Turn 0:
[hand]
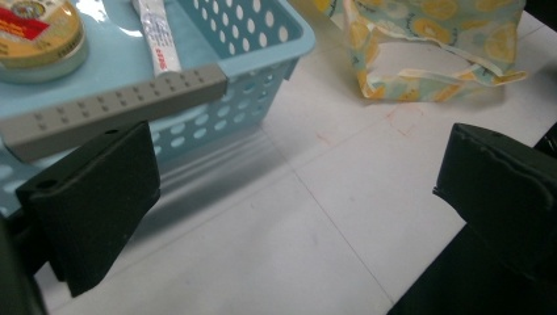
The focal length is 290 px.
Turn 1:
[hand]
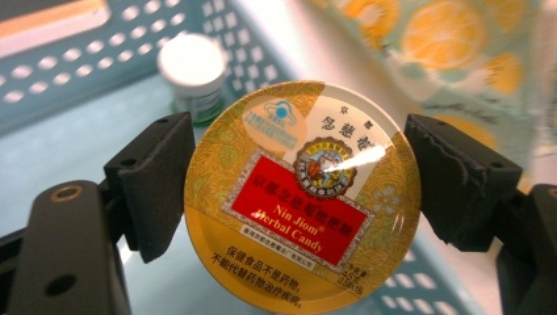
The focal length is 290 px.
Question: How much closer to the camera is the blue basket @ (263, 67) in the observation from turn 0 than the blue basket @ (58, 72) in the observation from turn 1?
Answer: 49 mm

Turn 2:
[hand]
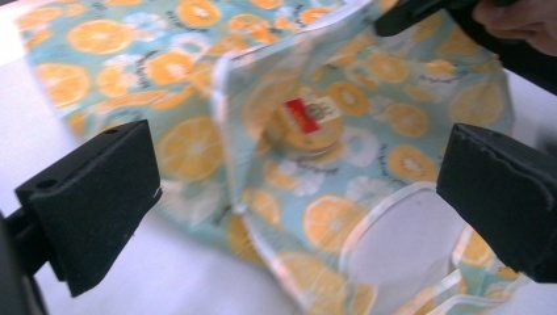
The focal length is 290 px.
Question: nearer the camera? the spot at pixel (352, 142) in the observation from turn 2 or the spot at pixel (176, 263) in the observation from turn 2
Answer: The spot at pixel (176, 263) in the observation from turn 2

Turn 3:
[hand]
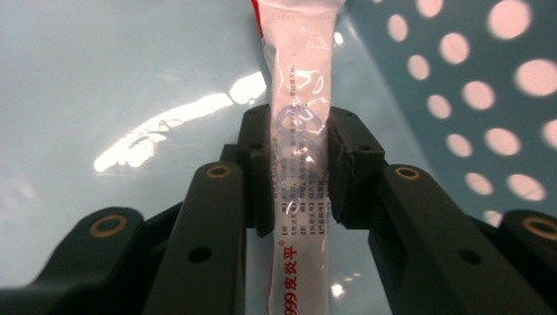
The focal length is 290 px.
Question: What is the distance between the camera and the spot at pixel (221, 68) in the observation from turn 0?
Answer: 130 mm

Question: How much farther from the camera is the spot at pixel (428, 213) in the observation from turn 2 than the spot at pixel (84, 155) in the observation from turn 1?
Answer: 54 mm

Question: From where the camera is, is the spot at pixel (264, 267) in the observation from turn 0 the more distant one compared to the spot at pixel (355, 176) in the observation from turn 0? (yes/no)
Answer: No

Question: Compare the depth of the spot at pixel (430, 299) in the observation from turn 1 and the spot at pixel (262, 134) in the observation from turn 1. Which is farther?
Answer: The spot at pixel (430, 299) in the observation from turn 1

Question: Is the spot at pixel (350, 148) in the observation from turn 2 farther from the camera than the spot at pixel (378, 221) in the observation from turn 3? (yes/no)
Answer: Yes

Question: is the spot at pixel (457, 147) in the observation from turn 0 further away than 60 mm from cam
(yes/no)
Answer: Yes

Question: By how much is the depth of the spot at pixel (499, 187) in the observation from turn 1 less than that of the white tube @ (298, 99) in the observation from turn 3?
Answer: 27 mm

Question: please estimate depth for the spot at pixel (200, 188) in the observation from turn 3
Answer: 72 mm

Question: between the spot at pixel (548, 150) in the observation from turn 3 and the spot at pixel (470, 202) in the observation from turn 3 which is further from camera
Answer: The spot at pixel (470, 202) in the observation from turn 3

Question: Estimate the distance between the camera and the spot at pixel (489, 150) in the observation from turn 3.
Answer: 86 mm

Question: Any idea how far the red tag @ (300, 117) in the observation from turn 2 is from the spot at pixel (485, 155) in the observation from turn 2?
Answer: 182 mm

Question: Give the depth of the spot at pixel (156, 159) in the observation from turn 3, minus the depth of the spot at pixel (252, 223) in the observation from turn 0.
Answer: -80 mm

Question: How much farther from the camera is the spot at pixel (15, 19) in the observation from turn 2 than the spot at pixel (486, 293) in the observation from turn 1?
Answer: 66 mm

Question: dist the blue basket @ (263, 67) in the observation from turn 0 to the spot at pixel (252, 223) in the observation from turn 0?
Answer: 99 mm

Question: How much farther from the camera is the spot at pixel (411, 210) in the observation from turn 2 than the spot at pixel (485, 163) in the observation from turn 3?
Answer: 160 mm

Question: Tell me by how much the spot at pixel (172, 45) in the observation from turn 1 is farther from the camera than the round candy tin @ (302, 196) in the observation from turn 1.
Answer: 101 mm

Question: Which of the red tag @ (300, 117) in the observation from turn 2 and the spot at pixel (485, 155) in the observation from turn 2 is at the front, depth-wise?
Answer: The spot at pixel (485, 155) in the observation from turn 2

